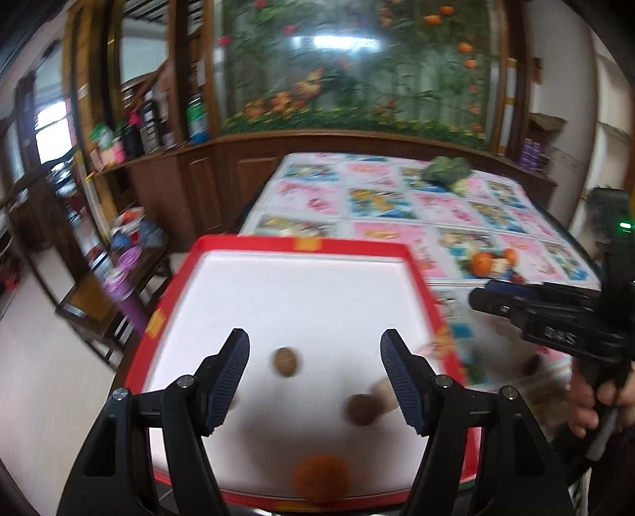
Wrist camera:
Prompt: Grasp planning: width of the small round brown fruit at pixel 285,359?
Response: 1.8 centimetres

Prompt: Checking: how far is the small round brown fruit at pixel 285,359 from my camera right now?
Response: 17.0 centimetres

